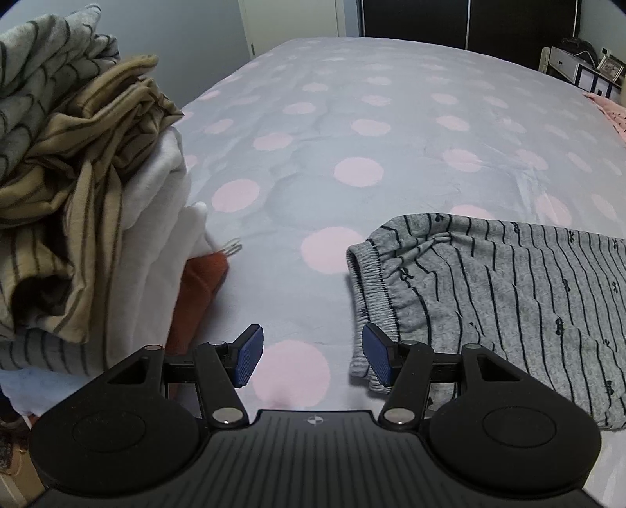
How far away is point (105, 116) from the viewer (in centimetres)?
10.4

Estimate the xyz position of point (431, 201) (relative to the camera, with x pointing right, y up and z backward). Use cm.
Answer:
(15.0, 8.1, -35.5)

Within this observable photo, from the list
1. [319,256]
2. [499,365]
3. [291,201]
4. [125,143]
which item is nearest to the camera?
[499,365]

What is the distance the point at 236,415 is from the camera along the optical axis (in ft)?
0.202

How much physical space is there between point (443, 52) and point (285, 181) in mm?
1010

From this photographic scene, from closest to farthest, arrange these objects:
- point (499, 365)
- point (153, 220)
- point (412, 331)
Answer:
point (499, 365)
point (153, 220)
point (412, 331)

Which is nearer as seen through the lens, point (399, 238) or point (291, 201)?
point (399, 238)

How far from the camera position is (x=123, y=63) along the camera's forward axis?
11.7 centimetres

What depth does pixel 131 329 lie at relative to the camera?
0.504 feet

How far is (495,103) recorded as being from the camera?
0.552 metres

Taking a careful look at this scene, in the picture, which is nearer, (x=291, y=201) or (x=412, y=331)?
(x=412, y=331)

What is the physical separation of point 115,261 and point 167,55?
1.994 meters

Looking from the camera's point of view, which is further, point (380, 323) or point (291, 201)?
point (291, 201)

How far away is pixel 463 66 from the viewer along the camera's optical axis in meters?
0.747

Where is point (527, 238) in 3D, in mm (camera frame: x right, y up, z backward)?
(254, 30, -284)

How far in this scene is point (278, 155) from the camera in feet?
1.452

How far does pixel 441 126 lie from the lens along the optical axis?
474mm

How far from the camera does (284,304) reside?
0.947 feet

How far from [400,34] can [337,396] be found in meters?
2.250

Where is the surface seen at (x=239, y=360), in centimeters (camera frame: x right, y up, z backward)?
(-2.8, -3.5, -9.9)

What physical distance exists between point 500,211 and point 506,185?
0.233 feet

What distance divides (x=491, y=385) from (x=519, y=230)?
29.9cm

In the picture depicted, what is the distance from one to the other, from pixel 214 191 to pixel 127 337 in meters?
0.302
